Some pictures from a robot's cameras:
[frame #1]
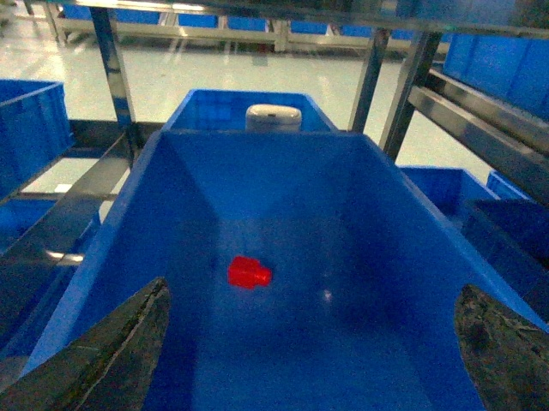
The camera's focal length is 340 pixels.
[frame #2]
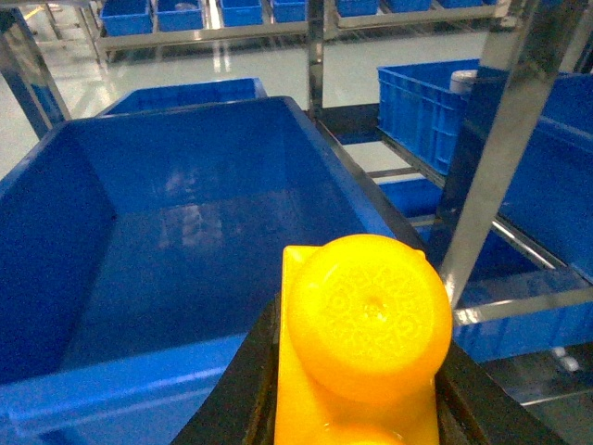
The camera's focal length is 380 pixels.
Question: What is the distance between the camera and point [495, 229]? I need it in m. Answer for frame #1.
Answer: 0.734

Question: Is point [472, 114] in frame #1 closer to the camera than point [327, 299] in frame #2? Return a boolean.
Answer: false

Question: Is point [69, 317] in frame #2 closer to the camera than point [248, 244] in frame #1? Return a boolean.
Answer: true

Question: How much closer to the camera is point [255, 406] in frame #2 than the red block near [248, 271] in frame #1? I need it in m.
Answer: 0.426

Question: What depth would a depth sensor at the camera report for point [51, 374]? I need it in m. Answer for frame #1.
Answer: 0.063

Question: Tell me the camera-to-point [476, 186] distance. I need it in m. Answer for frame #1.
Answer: 1.223

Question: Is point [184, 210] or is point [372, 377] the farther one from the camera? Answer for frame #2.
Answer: point [184, 210]

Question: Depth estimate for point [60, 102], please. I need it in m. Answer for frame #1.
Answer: 0.875

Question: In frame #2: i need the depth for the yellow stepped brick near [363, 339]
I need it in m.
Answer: 0.063

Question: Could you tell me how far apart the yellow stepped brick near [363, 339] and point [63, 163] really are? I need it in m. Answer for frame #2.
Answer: 0.570

